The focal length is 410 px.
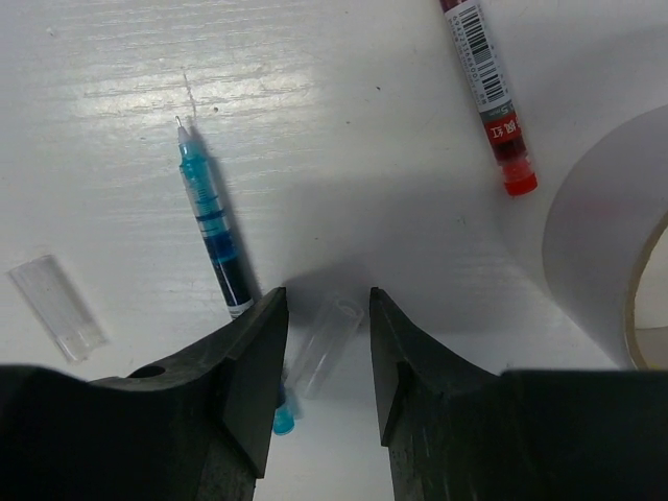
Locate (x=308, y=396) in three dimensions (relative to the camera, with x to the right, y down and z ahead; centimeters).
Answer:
(-1.4, 6.0, 16.4)

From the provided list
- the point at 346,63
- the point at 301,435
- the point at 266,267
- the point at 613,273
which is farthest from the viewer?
the point at 301,435

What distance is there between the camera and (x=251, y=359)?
9.5 cm

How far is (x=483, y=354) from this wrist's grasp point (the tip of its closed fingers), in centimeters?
6.3

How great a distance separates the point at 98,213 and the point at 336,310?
0.296 ft

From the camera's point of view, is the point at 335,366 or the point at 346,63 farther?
the point at 335,366

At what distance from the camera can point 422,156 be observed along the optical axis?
13.1 cm

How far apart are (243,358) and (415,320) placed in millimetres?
80

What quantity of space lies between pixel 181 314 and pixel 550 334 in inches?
5.45

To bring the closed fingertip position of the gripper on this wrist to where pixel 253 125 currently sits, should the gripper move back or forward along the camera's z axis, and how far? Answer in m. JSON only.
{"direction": "back", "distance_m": 0.019}

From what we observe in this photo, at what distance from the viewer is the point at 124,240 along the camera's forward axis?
0.474 ft

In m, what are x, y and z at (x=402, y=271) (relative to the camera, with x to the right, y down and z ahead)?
(0.021, 0.009, 0.145)

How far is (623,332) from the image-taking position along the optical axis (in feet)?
0.333

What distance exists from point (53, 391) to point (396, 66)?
117 mm

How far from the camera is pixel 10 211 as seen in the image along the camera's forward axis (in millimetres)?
142

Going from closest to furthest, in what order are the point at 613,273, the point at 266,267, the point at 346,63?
the point at 613,273 < the point at 346,63 < the point at 266,267

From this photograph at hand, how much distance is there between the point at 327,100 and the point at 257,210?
4.3 cm

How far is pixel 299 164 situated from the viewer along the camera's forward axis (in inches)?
5.26

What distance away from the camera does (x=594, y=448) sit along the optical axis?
3.0 cm

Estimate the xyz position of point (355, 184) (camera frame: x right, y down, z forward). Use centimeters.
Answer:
(0.4, -2.1, 13.5)

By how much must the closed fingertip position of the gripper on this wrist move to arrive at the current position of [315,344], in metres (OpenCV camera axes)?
(-0.005, 0.018, 0.007)

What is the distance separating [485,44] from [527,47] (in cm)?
1.6

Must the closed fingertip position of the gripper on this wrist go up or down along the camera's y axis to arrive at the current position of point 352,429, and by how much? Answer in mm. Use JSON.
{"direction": "down", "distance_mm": 56}

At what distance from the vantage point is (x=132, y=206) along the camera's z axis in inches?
5.52

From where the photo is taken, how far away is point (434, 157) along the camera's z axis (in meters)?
0.131

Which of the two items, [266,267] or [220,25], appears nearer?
[220,25]

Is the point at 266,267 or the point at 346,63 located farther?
the point at 266,267
